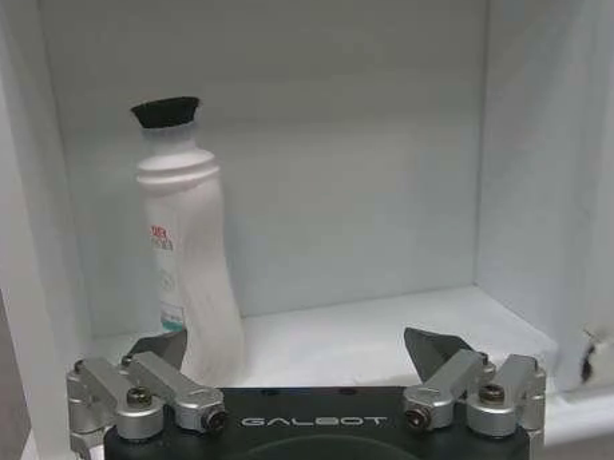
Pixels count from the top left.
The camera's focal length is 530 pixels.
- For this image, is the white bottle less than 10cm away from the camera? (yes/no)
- No.
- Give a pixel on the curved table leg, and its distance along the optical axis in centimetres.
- Curved table leg not found.
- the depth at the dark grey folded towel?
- Not in frame.
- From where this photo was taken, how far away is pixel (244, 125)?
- ~31.6cm.
